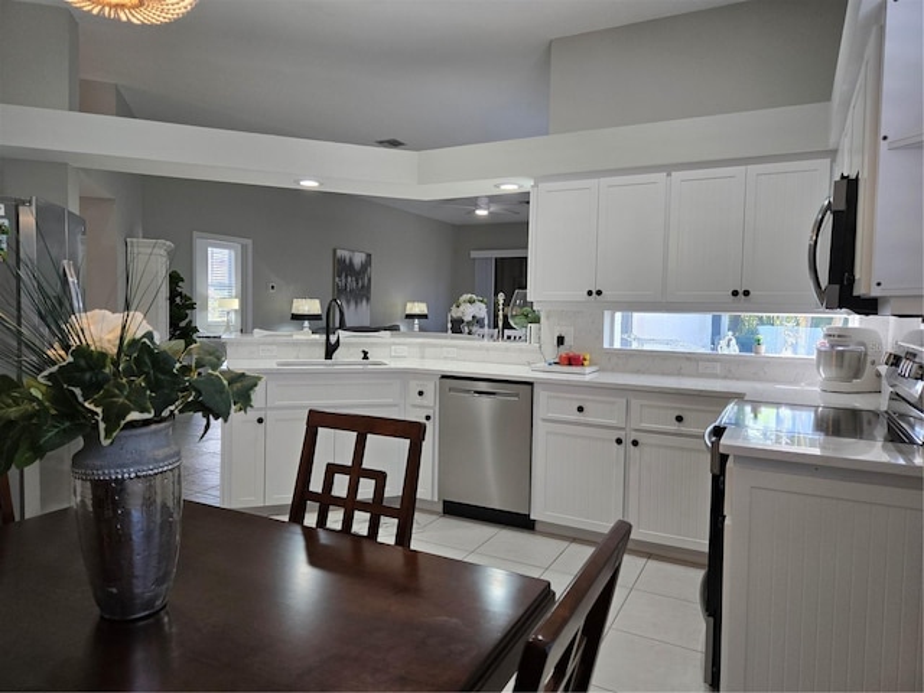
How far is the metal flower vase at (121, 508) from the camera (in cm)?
99.5
